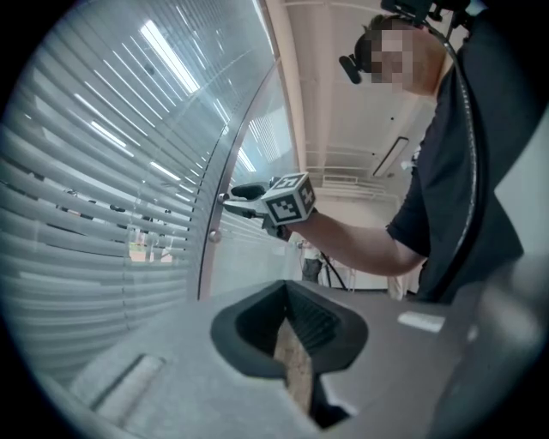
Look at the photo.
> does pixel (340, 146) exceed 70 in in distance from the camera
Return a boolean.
True
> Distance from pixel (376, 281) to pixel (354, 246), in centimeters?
It's about 352 cm.
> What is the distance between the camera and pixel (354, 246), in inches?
Its depth is about 10 in.
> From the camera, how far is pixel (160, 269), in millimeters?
Roughly 198 mm from the viewpoint.
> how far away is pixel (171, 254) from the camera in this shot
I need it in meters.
0.23 m, roughly.
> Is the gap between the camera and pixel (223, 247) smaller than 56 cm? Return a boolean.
True
